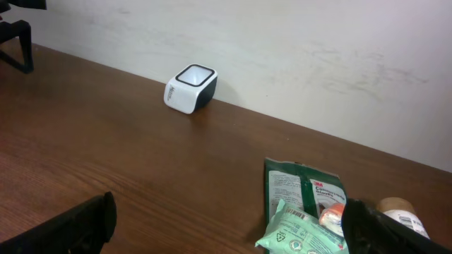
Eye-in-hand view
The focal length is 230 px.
Q: how much left or right till im lined up with the teal packet at pixel column 295, row 235
I need it in cm.
A: right: 7.7
Q: In the wrist cam, what up/down offset separates the end effector's pointing axis from the teal packet at pixel column 295, row 235? I need it in cm.
A: down: 14.0
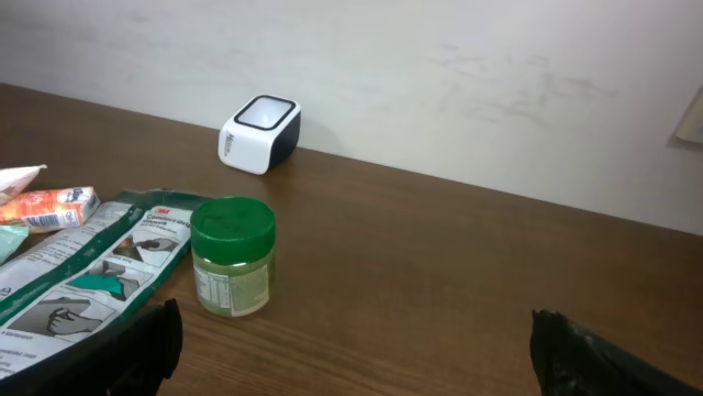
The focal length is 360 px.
Q: how much left or right till im lined up with the smooth green lid
I need it in cm.
A: left: 9.2
